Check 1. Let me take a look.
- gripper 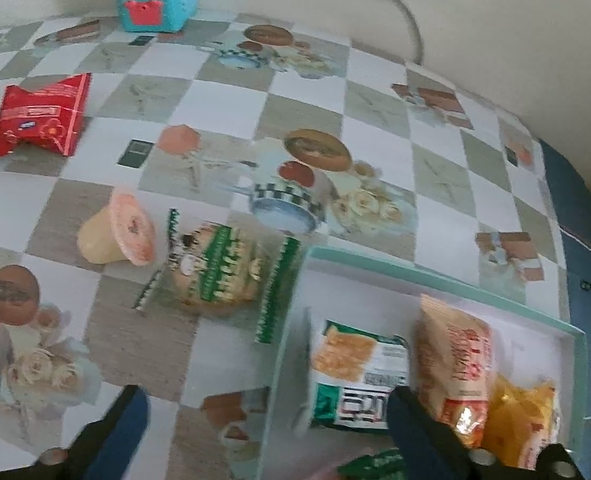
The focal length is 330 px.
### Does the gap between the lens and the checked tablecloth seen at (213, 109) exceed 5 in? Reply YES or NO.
YES

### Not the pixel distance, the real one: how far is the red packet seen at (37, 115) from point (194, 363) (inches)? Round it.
8 in

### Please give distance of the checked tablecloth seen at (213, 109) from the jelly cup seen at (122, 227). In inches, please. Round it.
5 in

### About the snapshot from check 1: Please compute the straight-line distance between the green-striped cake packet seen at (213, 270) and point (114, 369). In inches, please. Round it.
3 in

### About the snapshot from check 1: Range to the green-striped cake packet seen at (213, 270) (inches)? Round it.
7 in

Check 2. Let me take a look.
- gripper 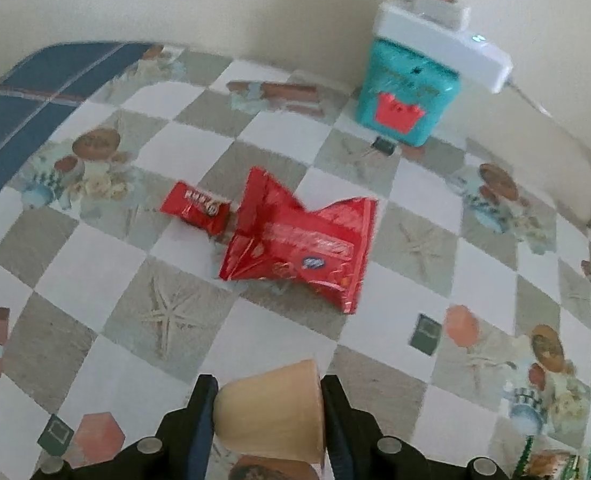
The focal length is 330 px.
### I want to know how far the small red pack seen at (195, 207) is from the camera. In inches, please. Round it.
8 in

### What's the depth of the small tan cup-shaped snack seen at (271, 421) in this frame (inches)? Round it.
3 in

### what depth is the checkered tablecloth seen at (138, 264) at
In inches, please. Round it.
8 in

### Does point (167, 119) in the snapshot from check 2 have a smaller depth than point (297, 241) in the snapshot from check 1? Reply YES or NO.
NO

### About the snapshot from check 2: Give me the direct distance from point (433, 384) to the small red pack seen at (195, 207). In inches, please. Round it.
7 in

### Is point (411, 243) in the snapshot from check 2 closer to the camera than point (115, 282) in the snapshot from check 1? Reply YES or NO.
NO

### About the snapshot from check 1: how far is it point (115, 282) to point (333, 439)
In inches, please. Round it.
6 in

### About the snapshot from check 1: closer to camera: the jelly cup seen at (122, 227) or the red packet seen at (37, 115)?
The jelly cup

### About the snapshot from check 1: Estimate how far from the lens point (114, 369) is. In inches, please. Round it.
6 in

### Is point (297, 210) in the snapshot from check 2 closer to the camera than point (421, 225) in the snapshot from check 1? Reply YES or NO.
YES

